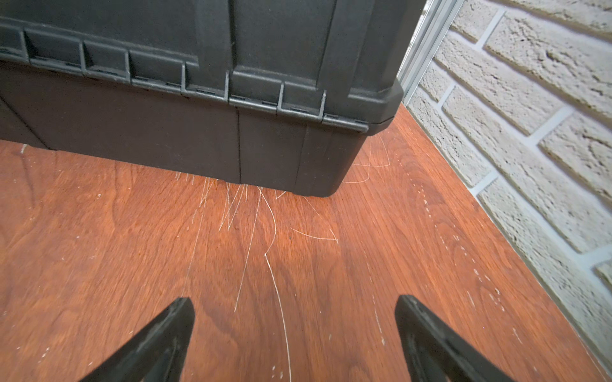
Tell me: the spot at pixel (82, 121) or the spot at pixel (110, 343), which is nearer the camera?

The spot at pixel (110, 343)

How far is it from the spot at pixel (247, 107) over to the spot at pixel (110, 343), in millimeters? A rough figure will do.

Roughly 158 millimetres

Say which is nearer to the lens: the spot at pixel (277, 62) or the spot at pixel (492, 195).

The spot at pixel (277, 62)

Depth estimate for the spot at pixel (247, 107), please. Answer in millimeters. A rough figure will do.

Roughly 134 millimetres

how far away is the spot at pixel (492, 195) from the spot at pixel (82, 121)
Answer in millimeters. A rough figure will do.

Roughly 462 millimetres

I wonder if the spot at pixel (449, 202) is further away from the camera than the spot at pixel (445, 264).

Yes

